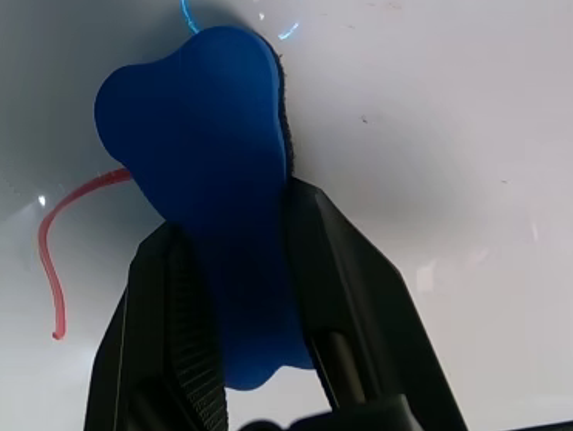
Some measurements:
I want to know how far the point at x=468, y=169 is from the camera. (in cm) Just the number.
15.5
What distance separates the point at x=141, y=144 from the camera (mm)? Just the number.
129
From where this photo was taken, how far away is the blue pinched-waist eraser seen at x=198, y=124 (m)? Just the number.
0.128
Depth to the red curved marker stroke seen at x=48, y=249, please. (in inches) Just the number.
6.6
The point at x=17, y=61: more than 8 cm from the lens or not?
Yes
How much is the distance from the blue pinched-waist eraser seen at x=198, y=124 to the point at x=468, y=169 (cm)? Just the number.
6.9
